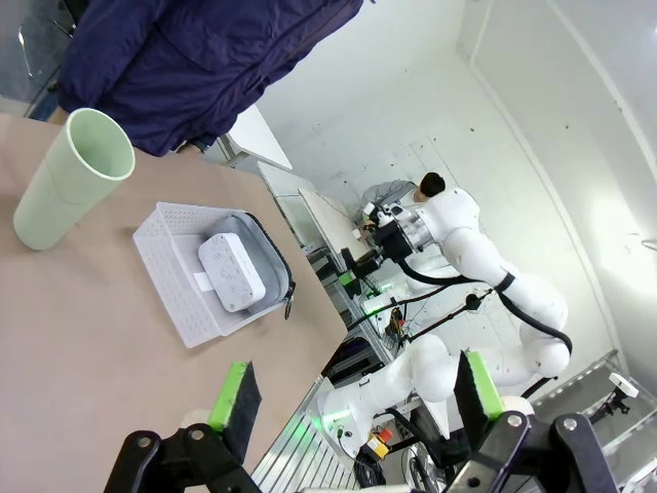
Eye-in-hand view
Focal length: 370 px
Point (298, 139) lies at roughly 3.00 m from the camera.
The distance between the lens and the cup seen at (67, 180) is 0.27 m.
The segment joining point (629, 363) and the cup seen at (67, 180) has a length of 3.72 m.
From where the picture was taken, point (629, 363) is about 2.48 m away.
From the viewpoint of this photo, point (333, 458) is 0.89 m away.
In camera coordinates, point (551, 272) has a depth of 2.79 m.
